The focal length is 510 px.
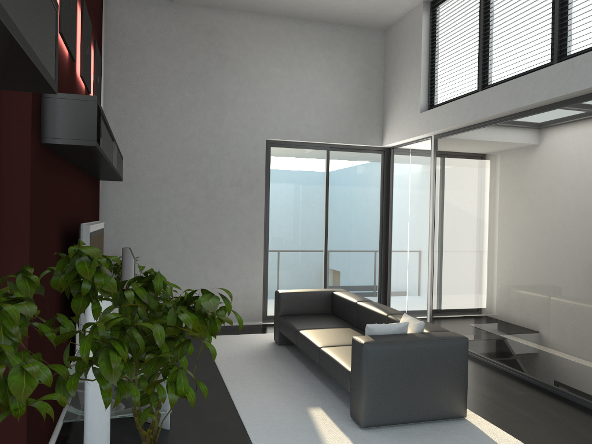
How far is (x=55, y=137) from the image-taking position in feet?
9.88

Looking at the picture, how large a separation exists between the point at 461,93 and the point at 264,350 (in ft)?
12.8

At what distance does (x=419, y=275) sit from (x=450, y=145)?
6.08 ft

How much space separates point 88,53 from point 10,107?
2.32 meters

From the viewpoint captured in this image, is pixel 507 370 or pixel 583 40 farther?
pixel 507 370

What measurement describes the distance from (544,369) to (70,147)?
178 inches

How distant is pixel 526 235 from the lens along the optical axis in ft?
16.8

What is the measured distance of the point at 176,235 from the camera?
7119 millimetres

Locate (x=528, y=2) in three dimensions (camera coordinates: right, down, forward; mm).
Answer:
(2345, -2216, 5179)

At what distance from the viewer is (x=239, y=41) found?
24.0 ft

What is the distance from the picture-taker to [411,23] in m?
7.13

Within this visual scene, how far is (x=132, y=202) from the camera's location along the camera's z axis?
695 centimetres

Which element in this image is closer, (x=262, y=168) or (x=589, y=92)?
(x=589, y=92)

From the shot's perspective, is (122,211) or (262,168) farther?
(262,168)

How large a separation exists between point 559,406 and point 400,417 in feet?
5.19

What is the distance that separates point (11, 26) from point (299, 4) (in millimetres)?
6476

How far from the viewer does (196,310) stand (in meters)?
1.26

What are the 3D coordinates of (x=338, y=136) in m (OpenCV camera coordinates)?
(0.64, -1.29, 7.77)

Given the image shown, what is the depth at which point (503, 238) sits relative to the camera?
546 centimetres

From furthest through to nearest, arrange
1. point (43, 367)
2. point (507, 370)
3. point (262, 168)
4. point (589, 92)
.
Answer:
point (262, 168), point (507, 370), point (589, 92), point (43, 367)

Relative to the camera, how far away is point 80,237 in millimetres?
3816

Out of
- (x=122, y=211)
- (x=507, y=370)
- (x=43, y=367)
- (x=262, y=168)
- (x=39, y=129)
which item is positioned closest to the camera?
(x=43, y=367)

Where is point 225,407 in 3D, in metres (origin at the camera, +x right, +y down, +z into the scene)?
(-0.58, 1.53, 4.22)
